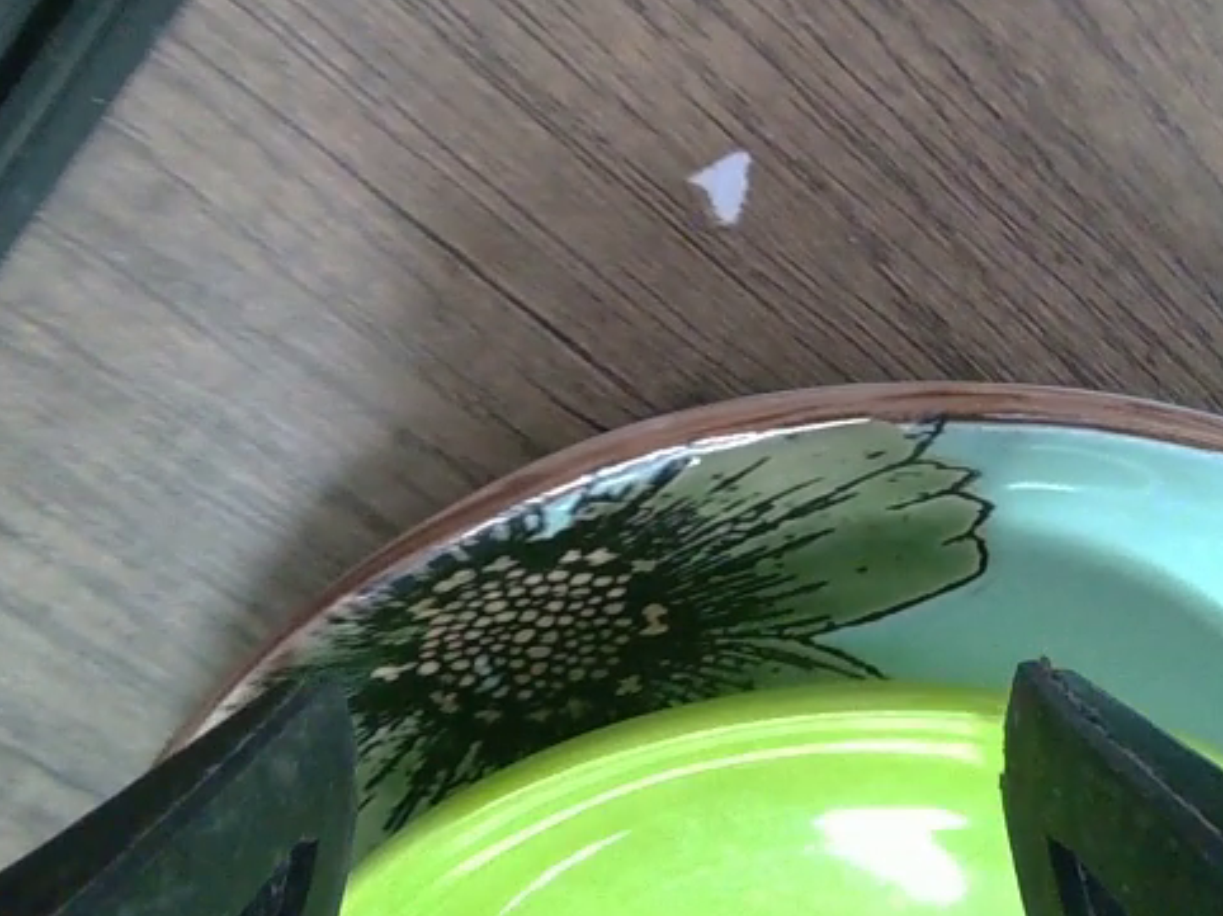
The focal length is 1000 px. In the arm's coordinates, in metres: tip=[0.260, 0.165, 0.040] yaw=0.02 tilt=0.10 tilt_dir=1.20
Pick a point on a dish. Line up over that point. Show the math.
Dish: pixel (612, 820)
Where the gripper would land: (671, 614)
Gap right in the picture ≈ -0.008 m
Gap up in the picture ≈ -0.026 m
Picture right, in the arm's axes = (cos(yaw), sin(yaw)) = (cos(0.02), sin(0.02)) = (1.000, 0.020)
Picture up, in the arm's axes = (-sin(yaw), cos(yaw)) = (-0.020, 1.000)
Move = gap right × picture right + gap up × picture up = -0.008 × (1.000, 0.020) + (-0.026) × (-0.020, 1.000) = (-0.007, -0.026) m
New position = tip + move = (0.260, 0.165) + (-0.007, -0.026) = (0.253, 0.139) m
Distance to move = √((-0.007)² + (-0.026)²) = 0.027 m
Lined up before moving (within 0.02 m)? 0.027 ≥ 0.02, so no
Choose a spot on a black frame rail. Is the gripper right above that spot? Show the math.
Black frame rail: pixel (3, 34)
Where the gripper would land: (671, 614)
Gap right in the picture ≈ -0.070 m
Gap up in the picture ≈ 0.064 m
Picture right, in the arm's axes = (cos(yaw), sin(yaw)) = (cos(0.02), sin(0.02)) = (1.000, 0.020)
Picture up, in the arm's axes = (-sin(yaw), cos(yaw)) = (-0.020, 1.000)
Move = gap right × picture right + gap up × picture up = -0.070 × (1.000, 0.020) + 0.064 × (-0.020, 1.000) = (-0.071, 0.063) m
New position = tip + move = (0.260, 0.165) + (-0.071, 0.063) = (0.189, 0.228) m
Distance to move = √((-0.071)² + 0.063²) = 0.095 m
Lined up (within 0.02 m)? 0.095 ≥ 0.02, so no
